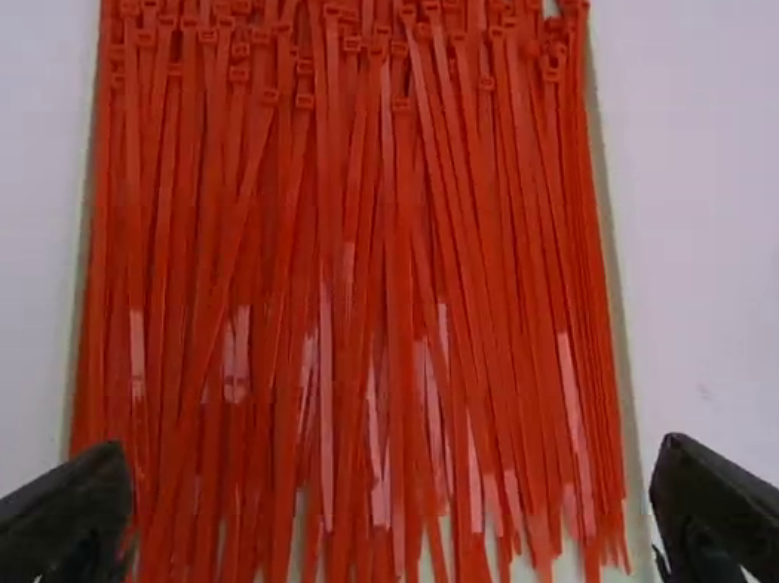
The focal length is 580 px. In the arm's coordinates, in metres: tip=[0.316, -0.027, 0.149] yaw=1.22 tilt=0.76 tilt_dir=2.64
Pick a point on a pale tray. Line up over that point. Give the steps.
Pale tray: at (615, 300)
Where the gripper would land: (339, 448)
Error right in the picture ~ 0.140 m
Error up in the picture ~ 0.071 m
Picture right, in the arm's axes = (cos(yaw), sin(yaw)) = (cos(1.22), sin(1.22)) = (0.344, 0.939)
Picture up, in the arm's axes = (-sin(yaw), cos(yaw)) = (-0.939, 0.344)
Move = error right * picture right + error up * picture up = 0.140 * (0.344, 0.939) + 0.071 * (-0.939, 0.344) = (-0.019, 0.156) m
New position = tip + move = (0.316, -0.027) + (-0.019, 0.156) = (0.297, 0.129) m
Distance to move = sqrt((-0.019)**2 + 0.156**2) = 0.157 m
Lined up to begin with (within 0.02 m)? 0.157 >= 0.02, so no
